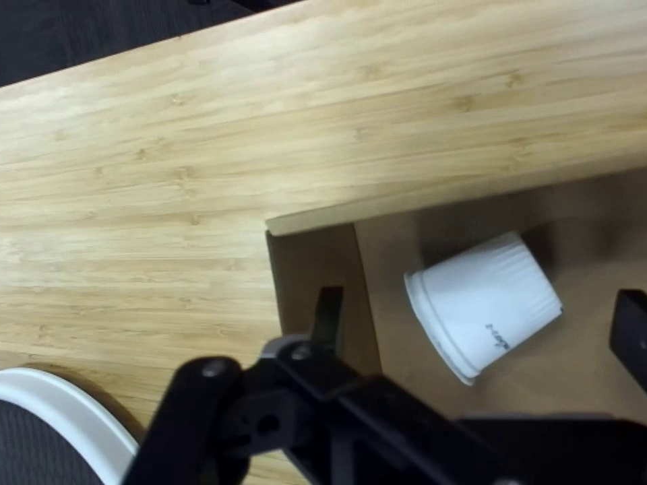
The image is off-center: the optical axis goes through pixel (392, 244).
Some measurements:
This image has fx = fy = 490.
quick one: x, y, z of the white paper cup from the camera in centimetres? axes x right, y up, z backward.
(3.4, -1.9, -17.9)
